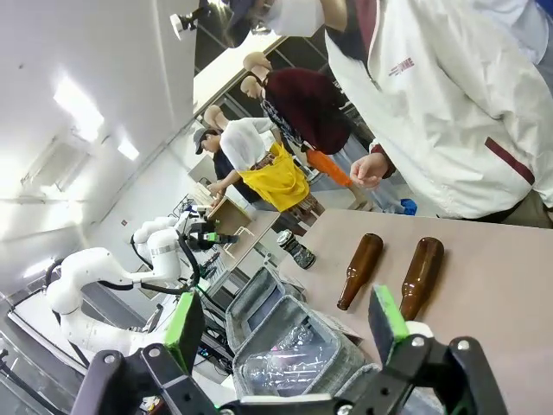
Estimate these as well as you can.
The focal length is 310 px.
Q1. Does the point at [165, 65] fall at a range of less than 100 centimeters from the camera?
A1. No

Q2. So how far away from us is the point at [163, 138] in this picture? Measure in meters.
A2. 5.083 meters

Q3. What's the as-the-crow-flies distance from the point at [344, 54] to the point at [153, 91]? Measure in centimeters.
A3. 339.3 centimeters

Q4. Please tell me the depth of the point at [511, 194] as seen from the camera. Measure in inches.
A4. 19.0 inches

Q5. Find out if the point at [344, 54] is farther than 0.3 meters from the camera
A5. Yes

